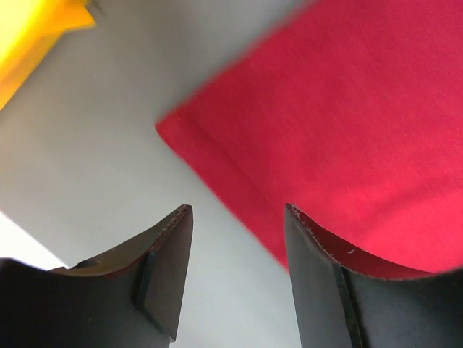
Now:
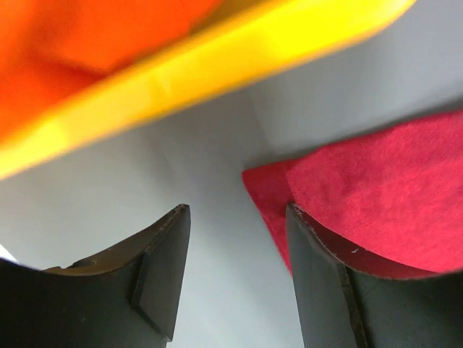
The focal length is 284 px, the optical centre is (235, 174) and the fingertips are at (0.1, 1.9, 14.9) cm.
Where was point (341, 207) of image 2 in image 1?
[253, 143]
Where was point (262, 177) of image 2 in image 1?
[176, 125]
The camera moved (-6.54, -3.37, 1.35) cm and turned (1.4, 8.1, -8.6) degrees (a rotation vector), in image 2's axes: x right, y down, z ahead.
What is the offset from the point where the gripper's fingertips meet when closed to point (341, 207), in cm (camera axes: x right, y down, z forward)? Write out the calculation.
Same point in image 1: (253, 143)
Lens distortion: small
Without the rotation = (253, 143) rotated by (-1.4, -8.1, 8.6) degrees = (217, 150)
Shift in x = 217 - 341 = -124 px
Pixels from centre = 217 - 235 = -18 px
Depth = (focal length * move right - pixels from centre * move ahead) / shift = (284 * (-6.54) - (-18) * 1.35) / (-124) = (-1857.36 - (-24.3)) / (-124) = -1833.06 / (-124) = 14.8 cm
Right of the camera = (x - centre x) * depth / focal length = (341 - 235) * 14.8 / 284 = 5.5 cm
Down from the camera = (y - centre y) * depth / focal length = (207 - 174) * 14.8 / 284 = 1.7 cm
Offset = (right, down, depth) - fingertips = (5.5, 1.7, 14.8) - (0.1, 1.9, 14.9) = (5.4, -0.2, -0.1) cm
Between the fingers? no
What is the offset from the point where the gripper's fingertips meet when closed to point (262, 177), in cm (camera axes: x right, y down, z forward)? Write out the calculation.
Same point in image 1: (176, 125)
Lens distortion: small
Without the rotation = (176, 125) rotated by (-1.4, -8.1, 8.6) degrees = (141, 119)
Shift in x = 141 - 262 = -121 px
Pixels from centre = 141 - 235 = -94 px
Depth = (focal length * move right - pixels from centre * move ahead) / shift = (284 * (-6.54) - (-94) * 1.35) / (-121) = (-1857.36 - (-126.9)) / (-121) = -1730.46 / (-121) = 14.3 cm
Right of the camera = (x - centre x) * depth / focal length = (262 - 235) * 14.3 / 284 = 1.4 cm
Down from the camera = (y - centre y) * depth / focal length = (177 - 174) * 14.3 / 284 = 0.2 cm
Offset = (right, down, depth) - fingertips = (1.4, 0.2, 14.3) - (0.1, 1.9, 14.9) = (1.3, -1.7, -0.6) cm
Between the fingers? maybe
